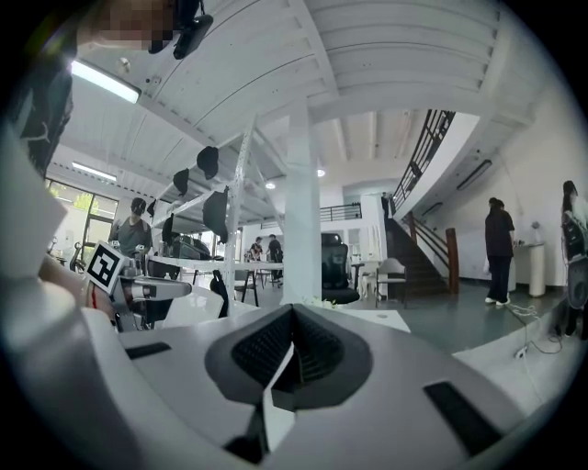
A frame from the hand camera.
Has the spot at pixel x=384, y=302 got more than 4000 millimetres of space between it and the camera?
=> No.
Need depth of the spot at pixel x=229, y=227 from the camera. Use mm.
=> ~598 millimetres.
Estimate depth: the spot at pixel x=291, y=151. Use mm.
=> ~1108 millimetres.
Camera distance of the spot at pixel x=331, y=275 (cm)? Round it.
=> ~165 centimetres.
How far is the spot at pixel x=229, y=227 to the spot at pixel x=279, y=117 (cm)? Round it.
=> ~156 centimetres.
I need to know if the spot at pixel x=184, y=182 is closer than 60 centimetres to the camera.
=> No.
